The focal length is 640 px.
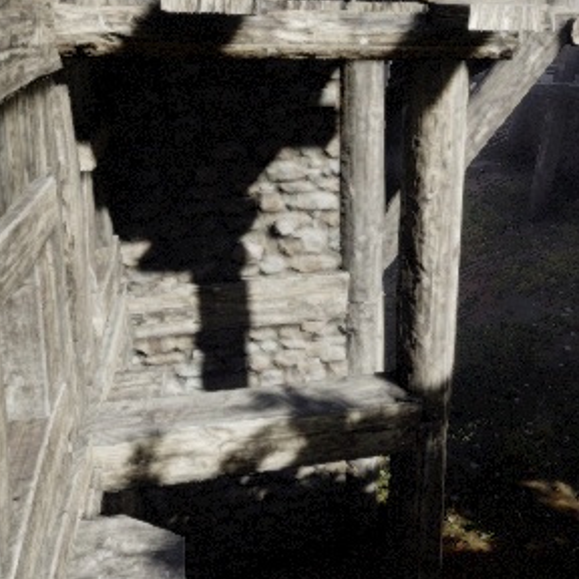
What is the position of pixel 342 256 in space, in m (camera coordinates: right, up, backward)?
(0.56, 0.37, -6.64)

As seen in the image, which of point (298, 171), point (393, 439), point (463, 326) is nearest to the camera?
point (393, 439)

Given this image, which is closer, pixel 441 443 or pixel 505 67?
pixel 441 443

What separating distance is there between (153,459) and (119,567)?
88cm

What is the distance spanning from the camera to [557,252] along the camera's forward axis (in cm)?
1228

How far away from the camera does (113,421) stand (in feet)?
14.8

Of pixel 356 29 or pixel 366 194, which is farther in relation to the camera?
pixel 366 194

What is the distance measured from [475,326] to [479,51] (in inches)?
305

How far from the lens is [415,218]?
4251 millimetres

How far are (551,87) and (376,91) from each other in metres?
8.46

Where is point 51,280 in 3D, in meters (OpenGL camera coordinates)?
(-1.24, 0.07, -3.45)

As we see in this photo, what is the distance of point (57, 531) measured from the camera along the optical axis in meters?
3.54

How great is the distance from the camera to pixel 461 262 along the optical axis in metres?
12.9

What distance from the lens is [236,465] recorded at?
461cm

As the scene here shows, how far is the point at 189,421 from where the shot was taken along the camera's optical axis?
14.8 ft

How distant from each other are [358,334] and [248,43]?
4062 millimetres

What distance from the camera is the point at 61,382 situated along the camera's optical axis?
11.9 feet

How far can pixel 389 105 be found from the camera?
8.41m

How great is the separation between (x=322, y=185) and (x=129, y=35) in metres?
3.21

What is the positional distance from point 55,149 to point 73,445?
1.68 meters

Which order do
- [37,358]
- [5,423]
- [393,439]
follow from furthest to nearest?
1. [393,439]
2. [37,358]
3. [5,423]

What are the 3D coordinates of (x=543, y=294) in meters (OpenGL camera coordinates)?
(4.50, -0.04, -11.25)
